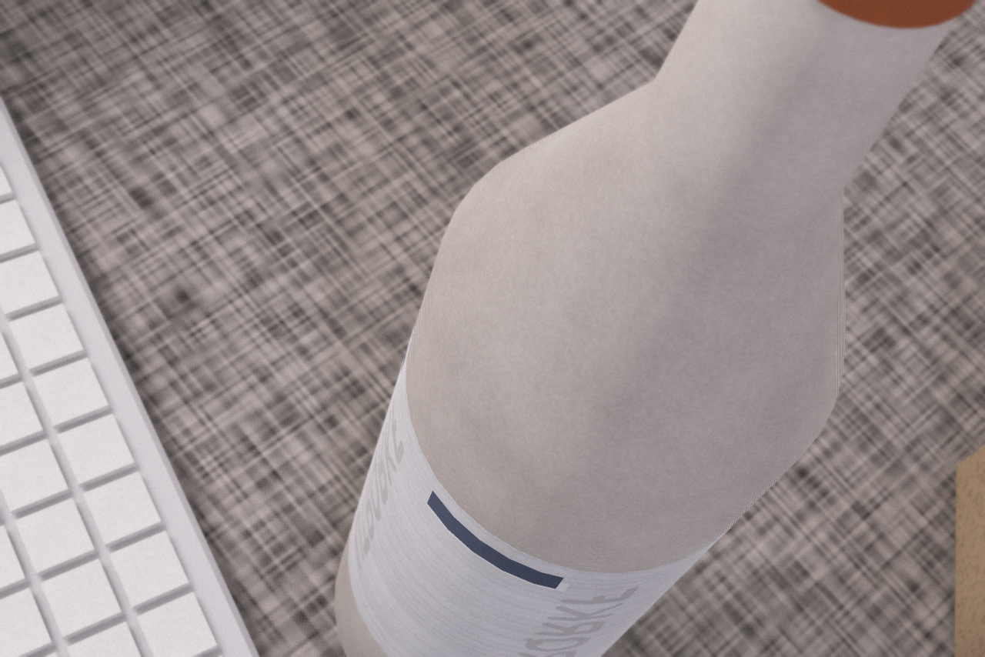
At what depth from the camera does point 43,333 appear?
41.6 cm

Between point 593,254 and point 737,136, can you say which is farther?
point 593,254

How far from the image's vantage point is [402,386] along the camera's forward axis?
11.36 inches

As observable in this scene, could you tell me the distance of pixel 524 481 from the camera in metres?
0.248

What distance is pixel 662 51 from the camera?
53.0 centimetres

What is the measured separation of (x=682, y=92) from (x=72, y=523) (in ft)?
0.842

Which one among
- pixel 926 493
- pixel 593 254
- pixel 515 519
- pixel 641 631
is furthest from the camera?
pixel 926 493

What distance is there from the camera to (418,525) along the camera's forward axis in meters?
0.297

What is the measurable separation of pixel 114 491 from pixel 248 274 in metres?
0.089

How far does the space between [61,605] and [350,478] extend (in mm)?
91

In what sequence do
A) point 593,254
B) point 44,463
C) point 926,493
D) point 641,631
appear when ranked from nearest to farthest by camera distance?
1. point 593,254
2. point 44,463
3. point 641,631
4. point 926,493

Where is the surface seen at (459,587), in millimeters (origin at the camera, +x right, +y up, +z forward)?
(-7, -54, 302)

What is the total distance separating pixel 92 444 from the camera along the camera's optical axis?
1.325ft

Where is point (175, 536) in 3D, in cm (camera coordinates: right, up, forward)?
(-8.7, -5.7, 40.0)

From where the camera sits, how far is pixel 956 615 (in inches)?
17.61

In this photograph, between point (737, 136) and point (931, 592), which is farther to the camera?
point (931, 592)

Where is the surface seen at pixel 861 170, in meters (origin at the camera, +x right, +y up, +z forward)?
(0.133, 0.057, 0.522)

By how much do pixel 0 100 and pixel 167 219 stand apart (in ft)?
0.207

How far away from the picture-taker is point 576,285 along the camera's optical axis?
0.222 meters

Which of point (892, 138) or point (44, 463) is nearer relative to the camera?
point (44, 463)

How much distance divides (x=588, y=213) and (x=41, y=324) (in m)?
0.246

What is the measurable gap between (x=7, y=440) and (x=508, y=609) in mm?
172

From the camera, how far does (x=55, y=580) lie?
0.385 m
